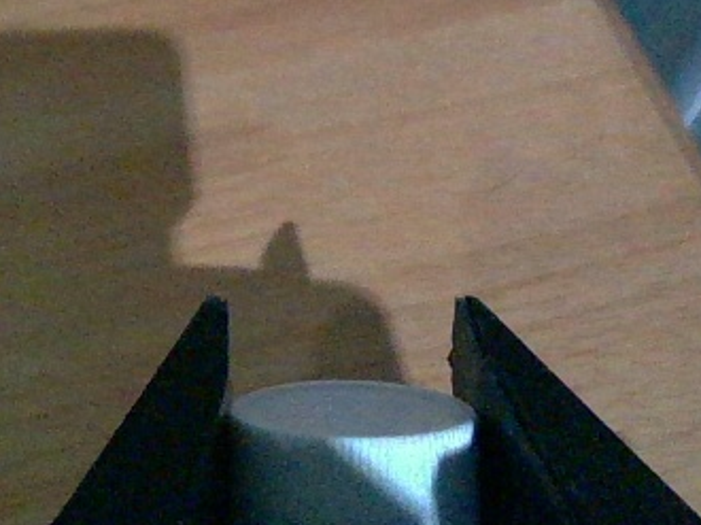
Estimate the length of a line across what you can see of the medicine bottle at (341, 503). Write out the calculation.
True span: about 2.4 cm
Edge pixels: (230, 503), (479, 503)
Apparent span = 479 - 230 = 249 px
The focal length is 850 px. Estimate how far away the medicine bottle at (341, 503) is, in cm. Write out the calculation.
Depth = focal length * true span / apparent span = 850 * 2.4 / 249 = 8.2 cm
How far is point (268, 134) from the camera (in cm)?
20.4
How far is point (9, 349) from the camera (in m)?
0.177
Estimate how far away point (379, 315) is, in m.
0.179
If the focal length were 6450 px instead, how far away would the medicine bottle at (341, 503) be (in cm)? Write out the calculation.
Depth = focal length * true span / apparent span = 6450 * 2.4 / 249 = 62.2 cm
